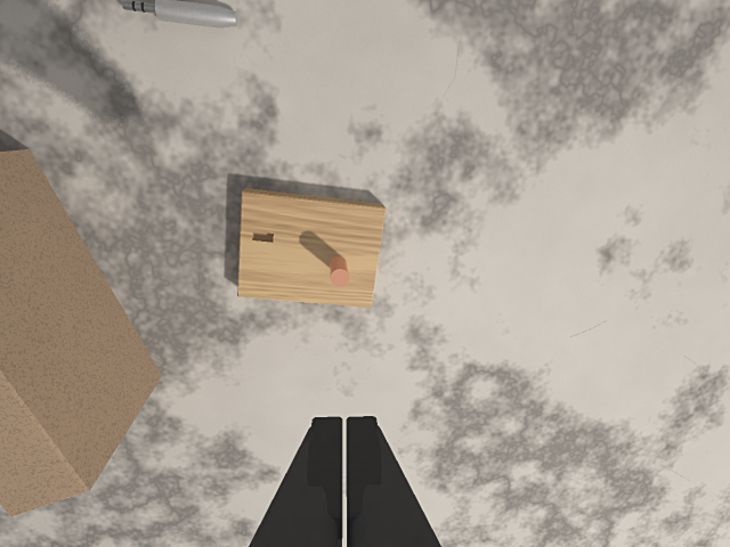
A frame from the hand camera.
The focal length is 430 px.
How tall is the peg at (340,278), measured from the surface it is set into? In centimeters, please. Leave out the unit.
2
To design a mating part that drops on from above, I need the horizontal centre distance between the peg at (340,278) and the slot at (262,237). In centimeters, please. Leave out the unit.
4
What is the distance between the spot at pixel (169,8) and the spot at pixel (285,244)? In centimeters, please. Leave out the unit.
11
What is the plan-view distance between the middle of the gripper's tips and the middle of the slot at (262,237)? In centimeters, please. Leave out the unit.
4
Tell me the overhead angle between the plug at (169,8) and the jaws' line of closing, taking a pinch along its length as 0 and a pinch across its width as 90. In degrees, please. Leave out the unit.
5
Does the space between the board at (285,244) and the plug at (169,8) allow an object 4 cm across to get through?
Yep.
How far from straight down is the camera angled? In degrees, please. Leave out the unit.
20
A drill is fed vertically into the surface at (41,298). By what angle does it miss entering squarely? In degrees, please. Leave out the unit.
90
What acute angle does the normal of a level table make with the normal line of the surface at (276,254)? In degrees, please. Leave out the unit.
0
